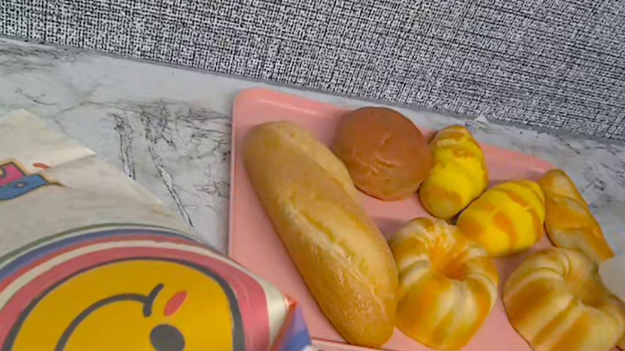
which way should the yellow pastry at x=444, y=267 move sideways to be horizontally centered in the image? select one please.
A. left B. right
A.
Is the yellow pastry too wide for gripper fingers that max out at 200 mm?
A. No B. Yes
A.
